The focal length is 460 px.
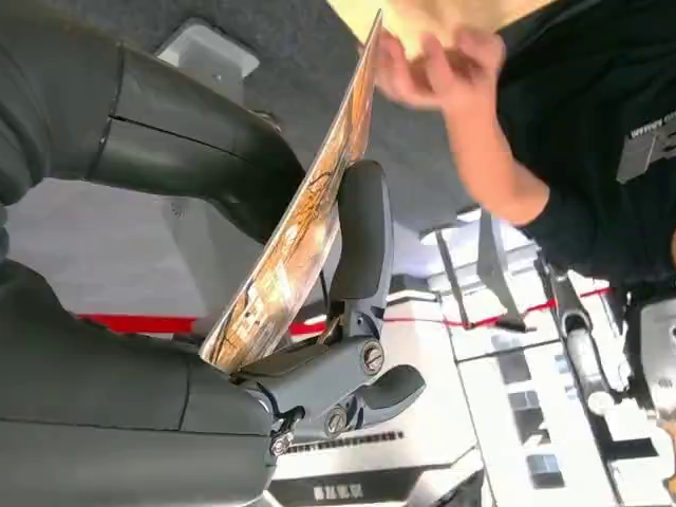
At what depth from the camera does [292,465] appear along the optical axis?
5403mm

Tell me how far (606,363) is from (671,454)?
347 millimetres

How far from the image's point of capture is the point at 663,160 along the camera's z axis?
0.758 m

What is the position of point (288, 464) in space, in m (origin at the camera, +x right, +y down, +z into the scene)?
(-0.593, 2.530, 5.429)

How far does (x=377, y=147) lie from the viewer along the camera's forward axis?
7.545ft

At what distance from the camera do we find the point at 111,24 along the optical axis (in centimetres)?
130.8

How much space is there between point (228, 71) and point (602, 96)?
1.107 metres

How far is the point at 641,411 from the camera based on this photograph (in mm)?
1621

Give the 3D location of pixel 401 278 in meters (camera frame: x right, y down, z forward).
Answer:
(0.712, 0.280, 5.169)

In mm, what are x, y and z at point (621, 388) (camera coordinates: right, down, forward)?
(1055, 503, 1722)

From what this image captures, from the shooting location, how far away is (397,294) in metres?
5.117

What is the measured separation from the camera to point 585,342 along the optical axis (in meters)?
1.747

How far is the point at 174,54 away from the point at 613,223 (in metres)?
1.275

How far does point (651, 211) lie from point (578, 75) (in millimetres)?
266

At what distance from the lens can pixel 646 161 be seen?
30.28 inches

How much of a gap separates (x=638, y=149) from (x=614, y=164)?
0.133 feet

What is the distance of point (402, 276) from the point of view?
5.161 metres
